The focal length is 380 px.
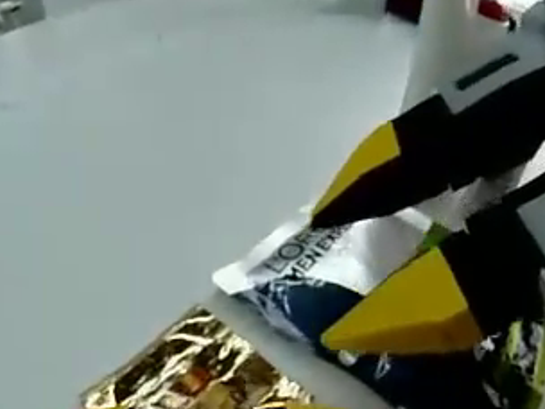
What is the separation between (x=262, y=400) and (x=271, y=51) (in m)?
0.434

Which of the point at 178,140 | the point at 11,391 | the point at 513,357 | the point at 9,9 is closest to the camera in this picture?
the point at 11,391

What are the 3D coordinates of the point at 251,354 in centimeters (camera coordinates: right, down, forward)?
(-0.7, 5.8, 14.1)

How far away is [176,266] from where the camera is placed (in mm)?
172

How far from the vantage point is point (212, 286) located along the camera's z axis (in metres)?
0.165

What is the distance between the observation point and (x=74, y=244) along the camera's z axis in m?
0.177

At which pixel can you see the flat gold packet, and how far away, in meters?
[196,406], 0.121 meters

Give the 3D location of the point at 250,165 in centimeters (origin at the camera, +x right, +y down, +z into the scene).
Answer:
(-1.4, -2.5, 24.5)

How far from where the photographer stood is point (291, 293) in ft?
0.534

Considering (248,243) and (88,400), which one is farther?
(248,243)

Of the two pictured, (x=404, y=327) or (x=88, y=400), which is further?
(x=88, y=400)

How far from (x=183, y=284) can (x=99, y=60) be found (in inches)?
15.44

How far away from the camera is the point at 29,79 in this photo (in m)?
0.385

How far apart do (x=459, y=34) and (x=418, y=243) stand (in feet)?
0.361

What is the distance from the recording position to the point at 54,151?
24.9 cm

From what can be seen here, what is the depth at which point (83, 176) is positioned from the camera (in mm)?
225

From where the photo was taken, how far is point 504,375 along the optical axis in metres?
0.136
